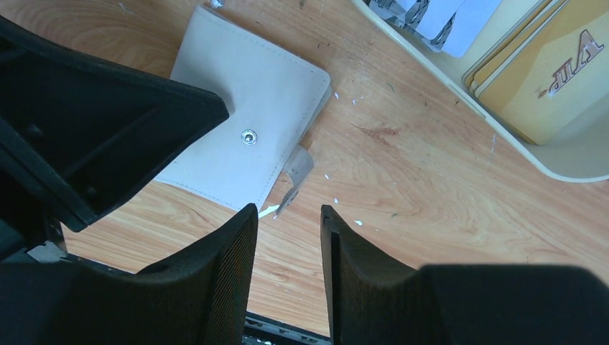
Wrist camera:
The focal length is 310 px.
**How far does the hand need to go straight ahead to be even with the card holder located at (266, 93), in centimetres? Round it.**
6 centimetres

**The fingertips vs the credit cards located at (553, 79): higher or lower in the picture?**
Lower

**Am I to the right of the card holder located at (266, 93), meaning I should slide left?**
Yes

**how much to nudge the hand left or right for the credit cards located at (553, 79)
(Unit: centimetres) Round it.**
14 centimetres to the right

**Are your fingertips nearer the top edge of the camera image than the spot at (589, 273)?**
Yes

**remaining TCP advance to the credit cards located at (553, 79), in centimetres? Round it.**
6 centimetres

